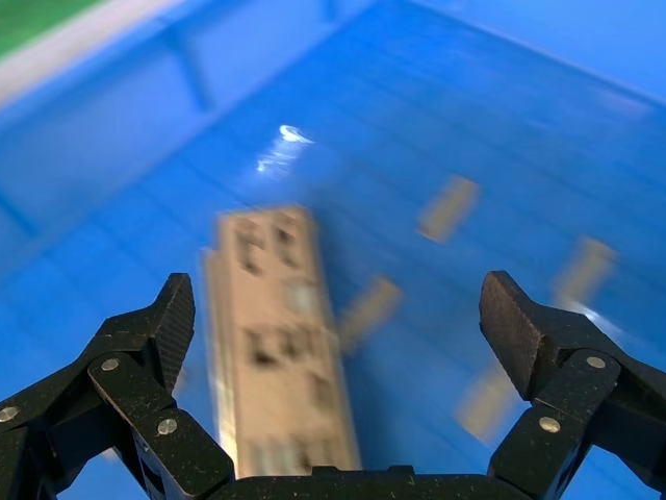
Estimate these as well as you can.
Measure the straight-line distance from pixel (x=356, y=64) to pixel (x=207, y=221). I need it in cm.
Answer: 15.2 cm.
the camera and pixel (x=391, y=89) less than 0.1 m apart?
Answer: No.
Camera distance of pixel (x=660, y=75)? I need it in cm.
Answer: 27.5 cm.
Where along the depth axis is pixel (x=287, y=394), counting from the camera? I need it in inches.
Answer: 7.2 in.
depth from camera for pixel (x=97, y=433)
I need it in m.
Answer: 0.100 m.
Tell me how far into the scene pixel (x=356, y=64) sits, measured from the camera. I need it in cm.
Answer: 31.2 cm.
